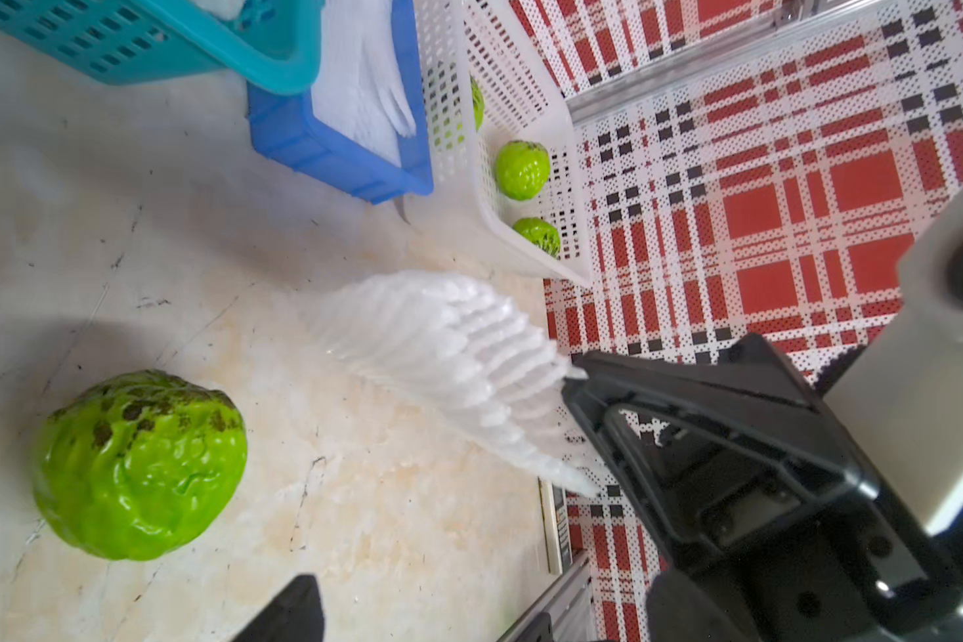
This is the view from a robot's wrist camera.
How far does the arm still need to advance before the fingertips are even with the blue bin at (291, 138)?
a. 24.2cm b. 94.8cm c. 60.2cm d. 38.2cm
a. 24.2cm
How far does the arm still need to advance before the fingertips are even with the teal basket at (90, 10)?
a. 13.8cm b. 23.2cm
a. 13.8cm
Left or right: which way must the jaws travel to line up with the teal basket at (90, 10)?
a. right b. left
b. left
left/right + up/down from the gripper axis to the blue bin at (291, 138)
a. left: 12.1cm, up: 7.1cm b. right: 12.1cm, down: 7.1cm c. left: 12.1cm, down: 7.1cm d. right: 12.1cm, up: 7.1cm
a. left: 12.1cm, up: 7.1cm
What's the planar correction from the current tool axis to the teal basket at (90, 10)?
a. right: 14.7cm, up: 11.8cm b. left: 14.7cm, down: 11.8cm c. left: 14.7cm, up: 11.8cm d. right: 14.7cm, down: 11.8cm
c. left: 14.7cm, up: 11.8cm
